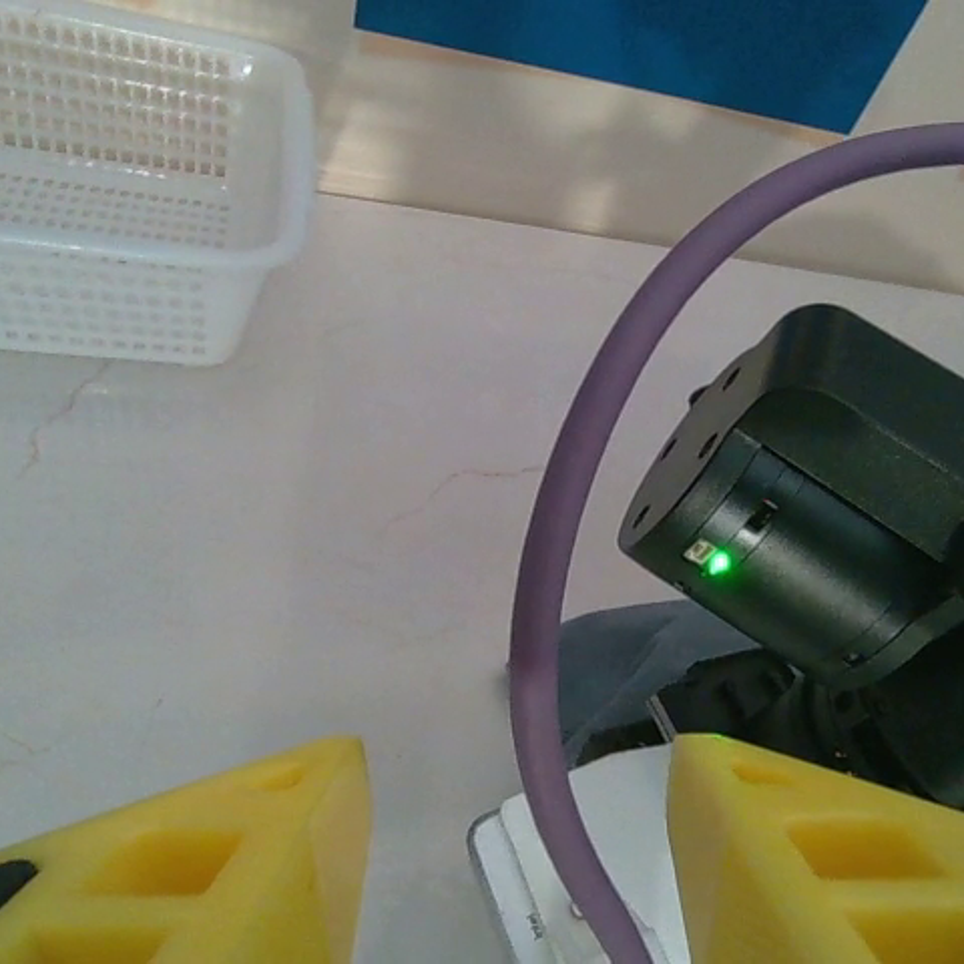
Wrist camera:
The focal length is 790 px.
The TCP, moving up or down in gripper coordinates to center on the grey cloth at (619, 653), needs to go 17.7 cm down.
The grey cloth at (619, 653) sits 31.1 cm from the gripper's fingertips.
